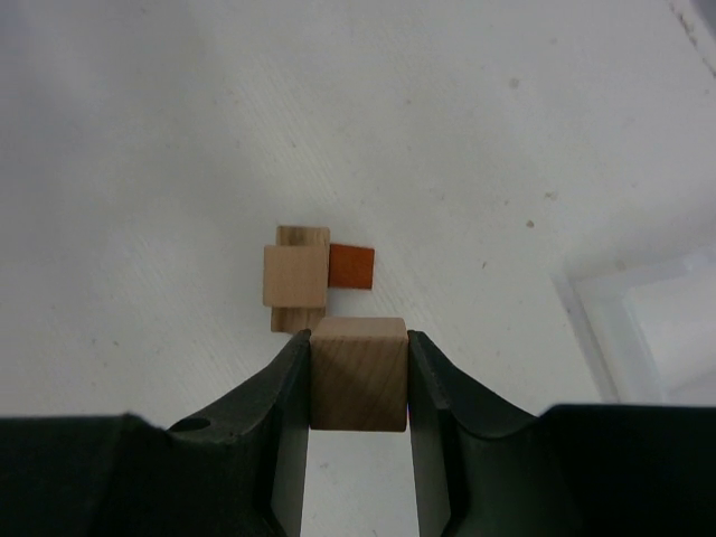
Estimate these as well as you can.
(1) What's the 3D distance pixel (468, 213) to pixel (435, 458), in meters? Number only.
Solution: 0.258
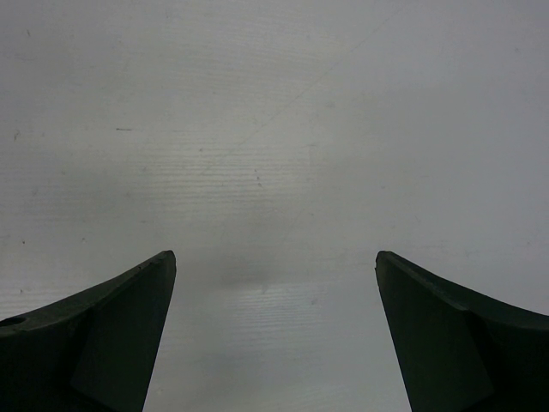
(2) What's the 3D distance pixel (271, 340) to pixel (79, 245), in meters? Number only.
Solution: 0.142
